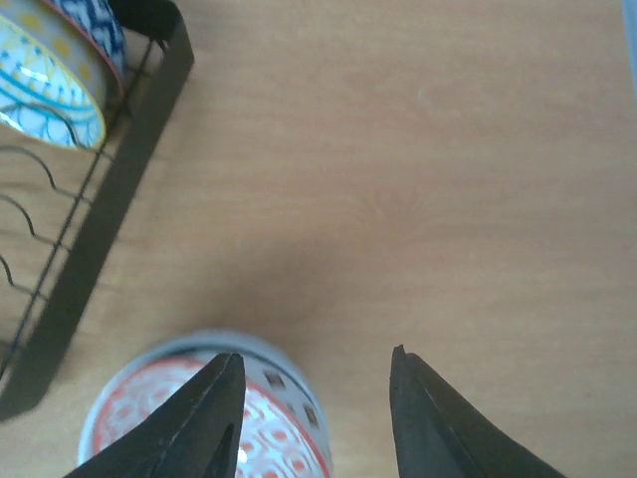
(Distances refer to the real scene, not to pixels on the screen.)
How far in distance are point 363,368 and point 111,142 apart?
26.4 cm

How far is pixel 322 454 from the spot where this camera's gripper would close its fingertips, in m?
0.108

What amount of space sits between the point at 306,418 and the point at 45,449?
0.207m

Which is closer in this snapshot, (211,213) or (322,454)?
(322,454)

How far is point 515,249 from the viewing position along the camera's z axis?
13.03 inches

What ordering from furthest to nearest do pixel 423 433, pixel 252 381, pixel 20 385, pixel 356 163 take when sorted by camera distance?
pixel 356 163
pixel 20 385
pixel 252 381
pixel 423 433

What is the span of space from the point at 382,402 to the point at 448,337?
0.073 metres

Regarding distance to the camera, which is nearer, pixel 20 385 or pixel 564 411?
pixel 20 385

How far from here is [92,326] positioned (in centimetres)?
28.3

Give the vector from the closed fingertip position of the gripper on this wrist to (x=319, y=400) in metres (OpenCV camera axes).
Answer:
(0.002, 0.089, 0.197)

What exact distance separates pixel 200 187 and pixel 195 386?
0.256 meters

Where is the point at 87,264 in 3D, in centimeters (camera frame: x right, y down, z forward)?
(-14.3, 1.8, 24.3)

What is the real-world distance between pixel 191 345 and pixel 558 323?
0.295 m

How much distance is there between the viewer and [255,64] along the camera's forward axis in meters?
0.333

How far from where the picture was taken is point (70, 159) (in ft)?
0.986

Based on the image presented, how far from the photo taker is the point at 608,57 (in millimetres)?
377

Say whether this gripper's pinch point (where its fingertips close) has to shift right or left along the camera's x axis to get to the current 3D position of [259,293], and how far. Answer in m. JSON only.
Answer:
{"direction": "left", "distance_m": 0.044}

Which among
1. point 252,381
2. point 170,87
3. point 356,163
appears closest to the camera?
point 252,381

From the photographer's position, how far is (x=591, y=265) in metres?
0.337

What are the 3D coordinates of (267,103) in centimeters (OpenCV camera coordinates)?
(-4.1, -11.2, 32.8)

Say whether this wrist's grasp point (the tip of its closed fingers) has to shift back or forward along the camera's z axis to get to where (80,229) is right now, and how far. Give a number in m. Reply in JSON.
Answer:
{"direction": "forward", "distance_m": 0.128}

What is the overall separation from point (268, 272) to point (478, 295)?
6.78 inches

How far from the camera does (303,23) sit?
34.5 cm

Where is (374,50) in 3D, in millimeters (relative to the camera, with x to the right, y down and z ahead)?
(53, -166, 348)

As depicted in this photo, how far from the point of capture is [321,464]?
0.178 m

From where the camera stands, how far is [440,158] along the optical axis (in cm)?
33.7
